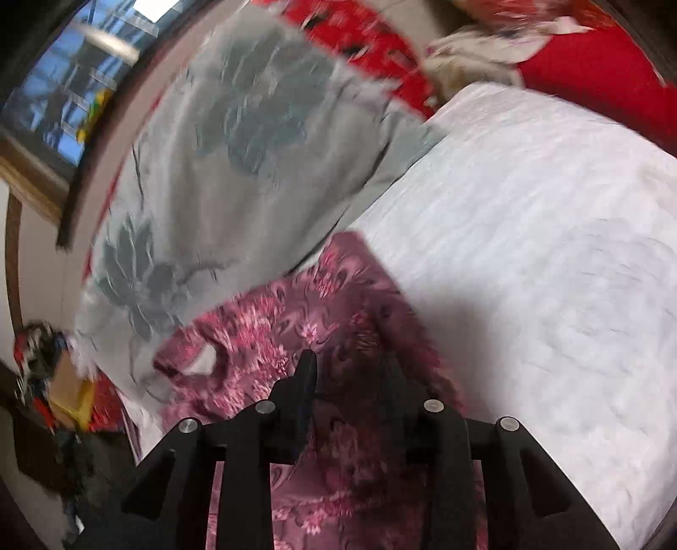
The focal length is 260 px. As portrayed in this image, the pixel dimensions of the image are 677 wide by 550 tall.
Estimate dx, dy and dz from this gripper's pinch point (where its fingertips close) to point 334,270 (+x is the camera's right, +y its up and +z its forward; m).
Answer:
(-0.006, 0.049, 0.046)

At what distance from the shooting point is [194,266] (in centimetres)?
23.4

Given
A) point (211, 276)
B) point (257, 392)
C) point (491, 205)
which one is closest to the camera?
point (491, 205)

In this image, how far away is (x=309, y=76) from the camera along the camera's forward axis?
172mm

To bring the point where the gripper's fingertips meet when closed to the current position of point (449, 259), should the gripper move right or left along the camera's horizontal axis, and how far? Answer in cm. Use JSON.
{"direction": "right", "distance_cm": 6.5}

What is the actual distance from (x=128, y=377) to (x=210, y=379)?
7.95 inches

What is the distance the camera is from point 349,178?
0.698 ft

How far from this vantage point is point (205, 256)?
23.1 centimetres

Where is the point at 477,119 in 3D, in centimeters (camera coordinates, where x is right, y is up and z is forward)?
(13.5, 16.9, 19.3)

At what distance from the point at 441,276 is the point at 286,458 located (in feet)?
0.42

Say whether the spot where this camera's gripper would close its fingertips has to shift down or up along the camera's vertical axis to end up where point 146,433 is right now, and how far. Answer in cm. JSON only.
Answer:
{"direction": "down", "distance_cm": 31.1}

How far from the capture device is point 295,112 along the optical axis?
18.3 centimetres

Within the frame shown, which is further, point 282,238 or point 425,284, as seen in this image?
point 282,238

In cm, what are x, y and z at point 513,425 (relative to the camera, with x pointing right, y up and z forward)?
(5.3, -4.2, 6.0)

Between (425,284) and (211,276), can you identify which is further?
(211,276)

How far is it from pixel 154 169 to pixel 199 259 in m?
0.11

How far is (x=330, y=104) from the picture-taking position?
18.3cm

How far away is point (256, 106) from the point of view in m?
0.18

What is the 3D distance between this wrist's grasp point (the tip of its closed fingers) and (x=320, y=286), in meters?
0.07

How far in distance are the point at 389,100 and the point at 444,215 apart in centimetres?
12.4

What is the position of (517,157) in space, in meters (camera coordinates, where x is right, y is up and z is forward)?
(0.131, 0.099, 0.144)

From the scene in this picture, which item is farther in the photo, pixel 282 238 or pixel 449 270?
pixel 282 238

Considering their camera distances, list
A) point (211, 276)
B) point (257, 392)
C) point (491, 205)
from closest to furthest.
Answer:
point (491, 205), point (257, 392), point (211, 276)

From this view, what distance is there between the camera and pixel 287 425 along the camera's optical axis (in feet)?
0.23

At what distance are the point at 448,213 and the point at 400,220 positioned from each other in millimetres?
40

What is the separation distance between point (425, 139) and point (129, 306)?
388mm

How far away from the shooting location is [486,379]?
0.11m
